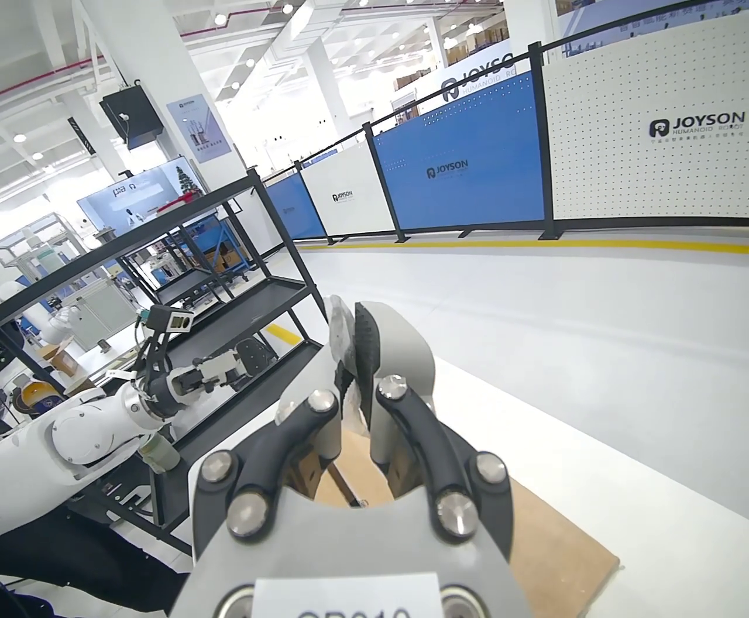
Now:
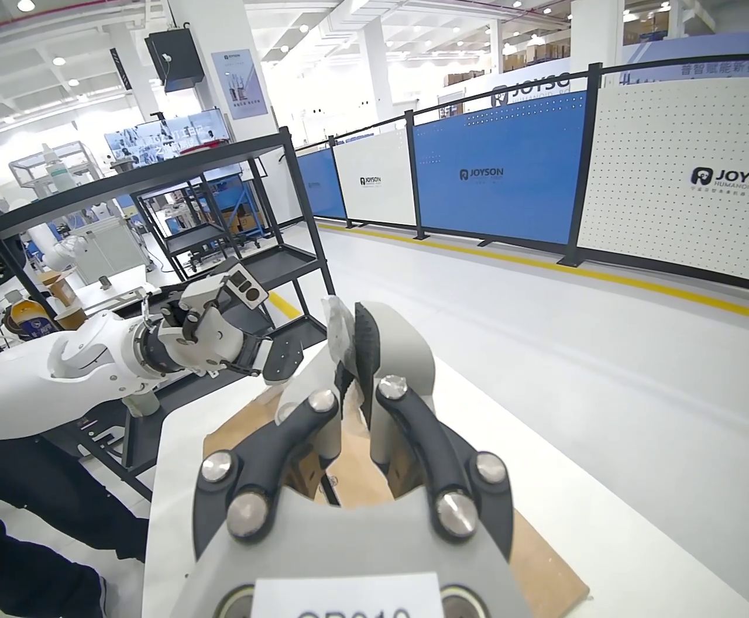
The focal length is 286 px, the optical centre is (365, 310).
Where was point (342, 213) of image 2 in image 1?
[321, 232]
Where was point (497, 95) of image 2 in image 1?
[448, 91]
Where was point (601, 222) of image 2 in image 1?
[572, 191]
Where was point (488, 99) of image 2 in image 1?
[440, 97]
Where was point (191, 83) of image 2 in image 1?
[152, 137]
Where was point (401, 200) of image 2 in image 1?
[375, 208]
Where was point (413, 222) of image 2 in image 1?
[391, 227]
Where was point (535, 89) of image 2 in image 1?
[483, 78]
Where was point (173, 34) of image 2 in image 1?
[126, 93]
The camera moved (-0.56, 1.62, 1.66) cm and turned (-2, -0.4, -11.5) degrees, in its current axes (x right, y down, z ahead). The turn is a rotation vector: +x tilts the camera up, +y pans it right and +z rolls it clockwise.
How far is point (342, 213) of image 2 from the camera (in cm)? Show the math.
Match in image 1: (321, 232)
Lens distortion: small
Without the rotation = (321, 232) rotated by (2, 0.4, 11.5) degrees = (340, 214)
Parallax in x = 340 − 342 = -2 px, too small to triangulate
Depth by eye ≈ 391.5 cm
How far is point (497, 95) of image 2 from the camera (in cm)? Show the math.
Match in image 1: (448, 91)
Lens distortion: too large to triangulate
Depth by eye ≈ 189.5 cm
